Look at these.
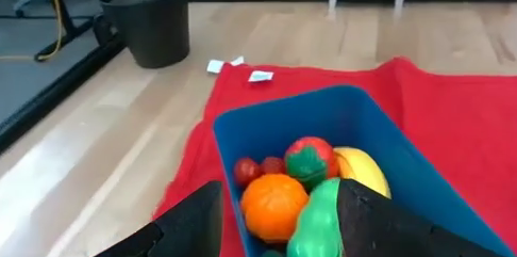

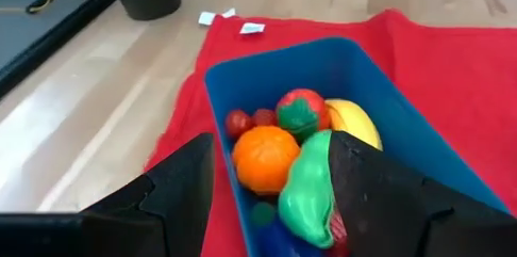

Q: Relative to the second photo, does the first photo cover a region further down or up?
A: up
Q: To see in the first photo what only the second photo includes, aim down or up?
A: down
